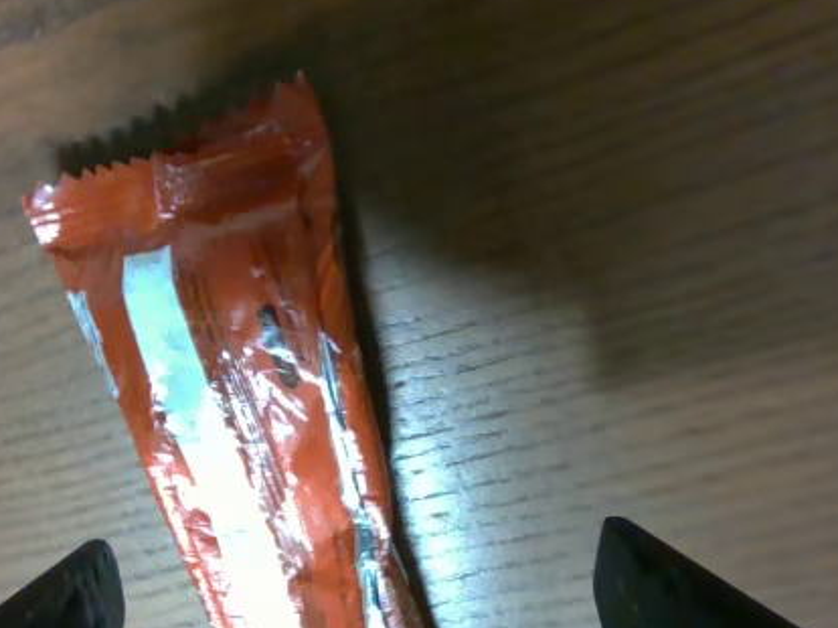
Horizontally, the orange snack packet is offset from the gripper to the left.
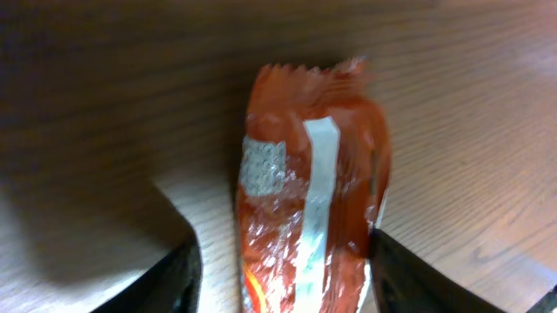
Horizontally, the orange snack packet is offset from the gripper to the right.
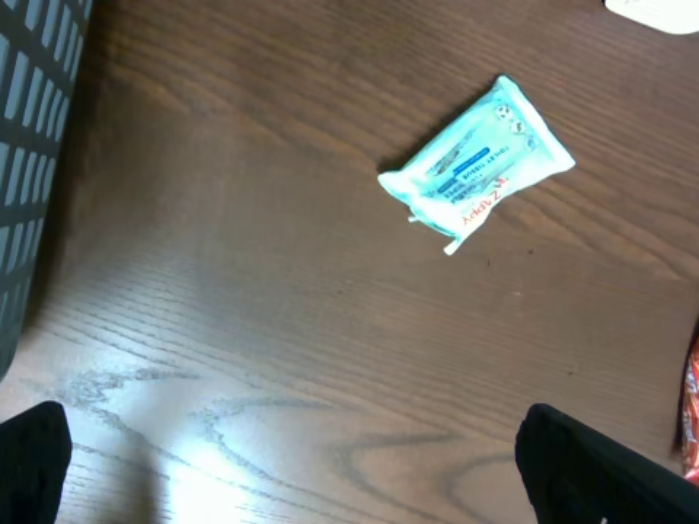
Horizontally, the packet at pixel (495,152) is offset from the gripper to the right.
